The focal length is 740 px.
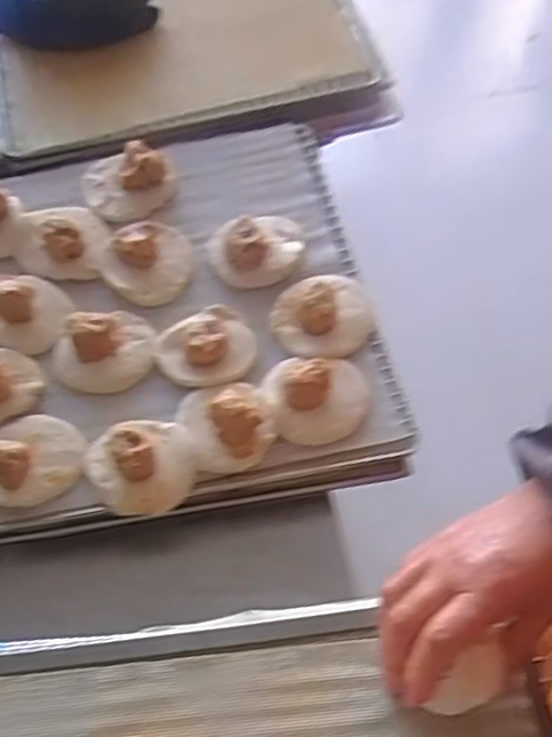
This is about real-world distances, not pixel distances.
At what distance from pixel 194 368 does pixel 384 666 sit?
32.2cm

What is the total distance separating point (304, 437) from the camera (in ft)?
2.08

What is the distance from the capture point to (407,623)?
41.6cm

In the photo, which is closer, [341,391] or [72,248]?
[341,391]

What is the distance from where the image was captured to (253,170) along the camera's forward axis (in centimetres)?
83.2

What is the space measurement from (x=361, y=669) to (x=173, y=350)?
33.9 centimetres

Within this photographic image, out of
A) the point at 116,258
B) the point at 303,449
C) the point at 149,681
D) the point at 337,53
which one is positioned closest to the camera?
the point at 149,681

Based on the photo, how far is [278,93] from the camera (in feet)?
2.85

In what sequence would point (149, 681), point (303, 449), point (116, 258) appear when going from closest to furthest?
point (149, 681), point (303, 449), point (116, 258)

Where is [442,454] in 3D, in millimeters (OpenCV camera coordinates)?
(551, 311, 2616)

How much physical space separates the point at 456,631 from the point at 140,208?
21.66 inches

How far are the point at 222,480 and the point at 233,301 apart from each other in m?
0.18

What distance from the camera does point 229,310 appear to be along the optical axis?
0.71m

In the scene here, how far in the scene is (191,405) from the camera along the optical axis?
0.65m

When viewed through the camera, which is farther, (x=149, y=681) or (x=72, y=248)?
(x=72, y=248)

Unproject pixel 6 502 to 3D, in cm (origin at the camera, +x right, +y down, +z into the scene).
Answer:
(-22.4, 10.9, 58.5)

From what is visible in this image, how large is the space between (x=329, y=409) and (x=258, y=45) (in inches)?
18.49

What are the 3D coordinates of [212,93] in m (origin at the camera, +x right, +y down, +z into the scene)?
(-0.075, -0.277, 0.872)

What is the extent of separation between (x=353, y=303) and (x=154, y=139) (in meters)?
0.30

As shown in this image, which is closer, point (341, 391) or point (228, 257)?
point (341, 391)

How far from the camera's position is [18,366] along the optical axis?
0.66 metres

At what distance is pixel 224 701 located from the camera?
424 mm

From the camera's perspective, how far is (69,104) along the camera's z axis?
0.84m
